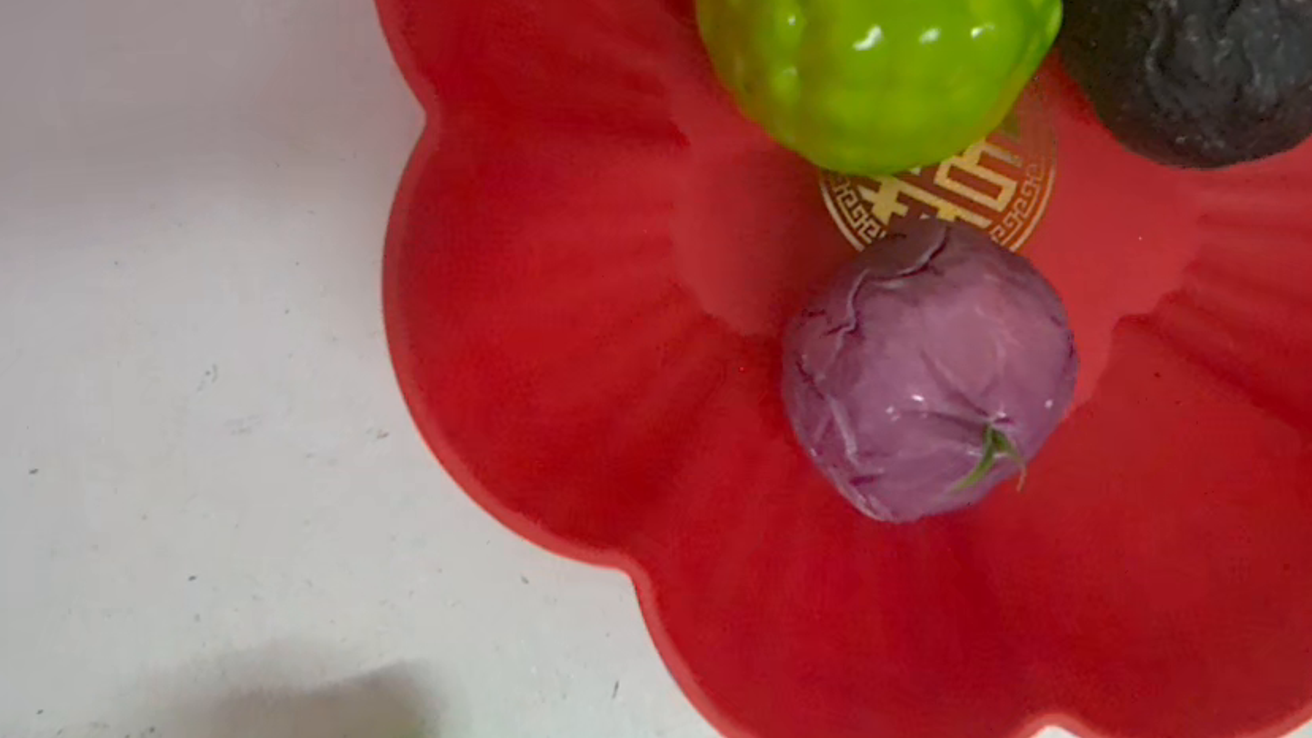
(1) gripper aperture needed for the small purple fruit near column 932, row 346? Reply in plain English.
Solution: The width of the small purple fruit near column 932, row 346 is 58mm.
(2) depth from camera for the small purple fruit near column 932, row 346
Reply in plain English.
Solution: In camera coordinates, the small purple fruit near column 932, row 346 has a depth of 205mm.
